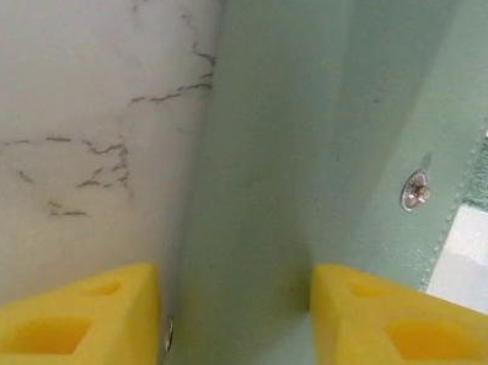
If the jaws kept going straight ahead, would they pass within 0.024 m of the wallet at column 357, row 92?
no

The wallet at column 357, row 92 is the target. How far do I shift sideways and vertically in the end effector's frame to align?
right: 0.9 in, then up: 1.5 in

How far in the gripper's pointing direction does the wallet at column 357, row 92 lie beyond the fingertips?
roughly 0.5 in

